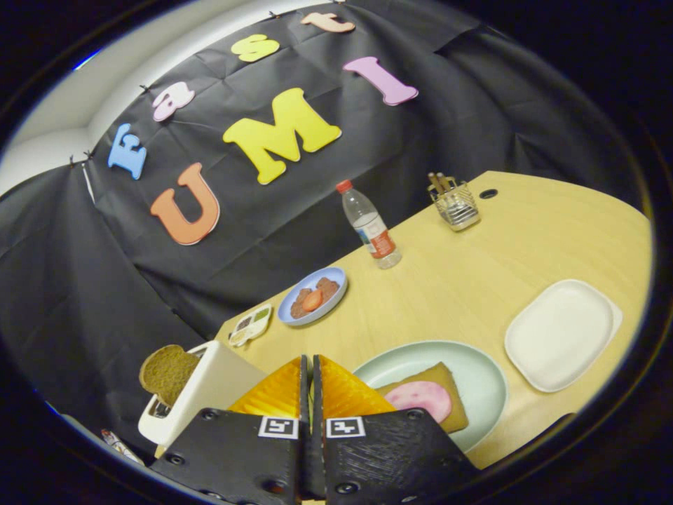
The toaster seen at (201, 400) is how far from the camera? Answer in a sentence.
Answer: That's 14.8 centimetres.
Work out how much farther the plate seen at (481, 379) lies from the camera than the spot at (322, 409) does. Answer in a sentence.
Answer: I'd say 8.0 centimetres.
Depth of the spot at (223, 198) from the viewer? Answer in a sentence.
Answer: I'd estimate 74.5 centimetres.
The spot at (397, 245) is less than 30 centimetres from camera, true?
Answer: no
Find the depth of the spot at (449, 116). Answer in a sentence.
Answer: The depth is 64.6 centimetres.
